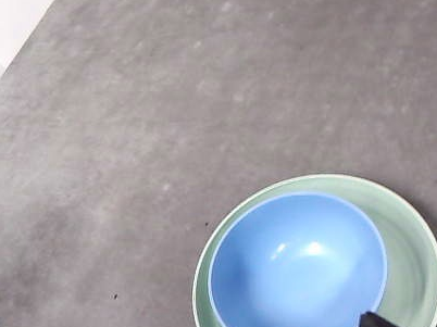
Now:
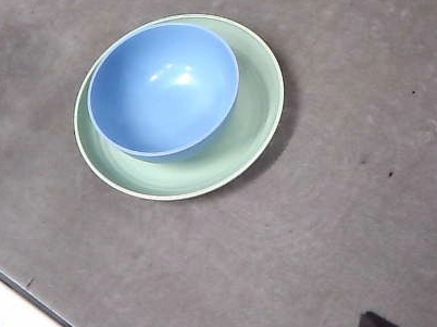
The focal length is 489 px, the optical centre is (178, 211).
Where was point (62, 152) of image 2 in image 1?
[107, 319]
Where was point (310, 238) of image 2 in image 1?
out of view
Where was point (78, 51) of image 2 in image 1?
[110, 220]
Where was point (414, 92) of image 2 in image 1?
out of view
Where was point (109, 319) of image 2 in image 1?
out of view
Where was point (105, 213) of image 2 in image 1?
out of view
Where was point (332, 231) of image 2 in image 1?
out of view
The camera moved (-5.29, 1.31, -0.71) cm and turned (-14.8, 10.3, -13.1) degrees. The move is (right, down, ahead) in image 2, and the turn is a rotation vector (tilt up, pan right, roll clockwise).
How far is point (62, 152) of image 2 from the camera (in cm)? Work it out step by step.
In image 1: (107, 319)
Lens distortion: small
With the camera's turn undone = (107, 319) rotated by (14.8, -10.3, 13.1) degrees = (7, 164)
Disparity in x = 7 - 62 = -55 px
Pixels from centre = 7 - 178 = -171 px
Depth = (focal length · move right - pixels from centre · move ahead) / disparity = (489 · (-5.29) - (-171) · (-0.71)) / (-55) = (-2586.81 - 121.41) / (-55) = -2708.22 / (-55) = 49.2 cm
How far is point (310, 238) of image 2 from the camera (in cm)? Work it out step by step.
In image 1: out of view, so can't triangulate
Depth ≈ 40.4 cm
